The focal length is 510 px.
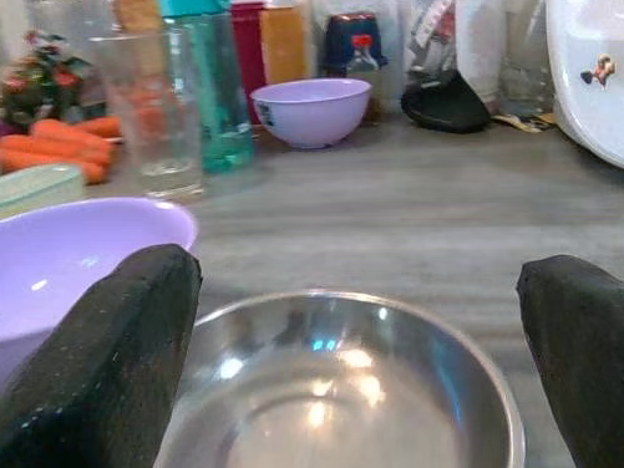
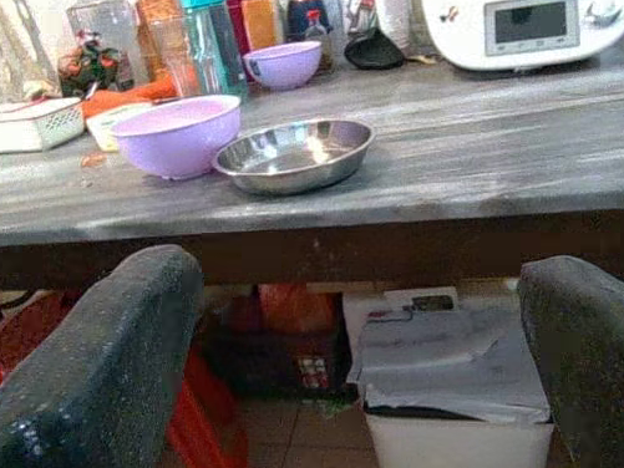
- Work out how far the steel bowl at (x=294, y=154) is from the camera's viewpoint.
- roughly 505 millimetres
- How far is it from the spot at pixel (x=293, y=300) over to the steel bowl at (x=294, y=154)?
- roughly 590 millimetres
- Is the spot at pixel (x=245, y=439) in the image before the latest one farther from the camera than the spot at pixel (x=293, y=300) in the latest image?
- no
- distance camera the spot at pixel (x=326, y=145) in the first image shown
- roughly 558 millimetres
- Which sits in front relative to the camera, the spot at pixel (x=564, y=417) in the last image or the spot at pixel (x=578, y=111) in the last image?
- the spot at pixel (x=564, y=417) in the last image
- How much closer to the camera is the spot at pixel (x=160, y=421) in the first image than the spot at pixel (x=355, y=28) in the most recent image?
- 826 millimetres
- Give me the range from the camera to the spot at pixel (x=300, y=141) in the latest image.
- roughly 506 millimetres
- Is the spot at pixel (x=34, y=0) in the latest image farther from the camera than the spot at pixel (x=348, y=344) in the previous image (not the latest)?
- yes
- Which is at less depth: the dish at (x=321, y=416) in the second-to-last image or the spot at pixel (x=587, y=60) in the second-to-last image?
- the dish at (x=321, y=416) in the second-to-last image
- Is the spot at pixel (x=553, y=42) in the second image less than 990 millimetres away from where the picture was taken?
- yes
